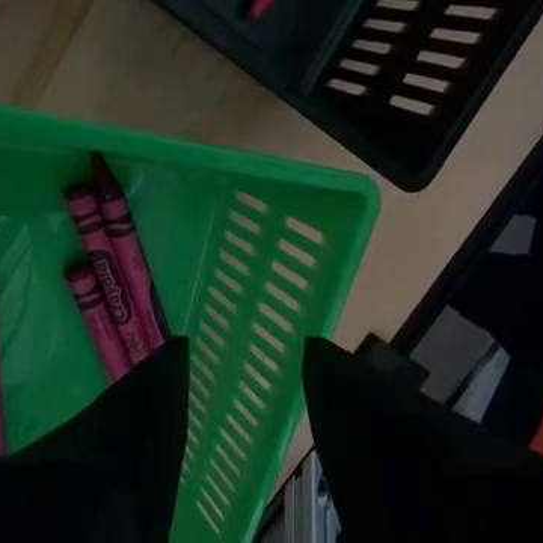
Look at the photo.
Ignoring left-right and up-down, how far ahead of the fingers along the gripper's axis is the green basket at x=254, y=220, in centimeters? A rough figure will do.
About 5 centimeters
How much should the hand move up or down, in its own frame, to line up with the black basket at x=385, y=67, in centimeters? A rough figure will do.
6 centimeters up
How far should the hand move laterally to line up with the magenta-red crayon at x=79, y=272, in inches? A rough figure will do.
2 inches left
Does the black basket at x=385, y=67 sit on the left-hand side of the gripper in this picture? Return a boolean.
False
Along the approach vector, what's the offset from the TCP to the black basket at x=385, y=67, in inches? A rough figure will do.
About 2 inches
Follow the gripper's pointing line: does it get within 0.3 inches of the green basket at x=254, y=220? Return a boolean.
False
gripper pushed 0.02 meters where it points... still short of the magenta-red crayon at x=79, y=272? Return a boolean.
True
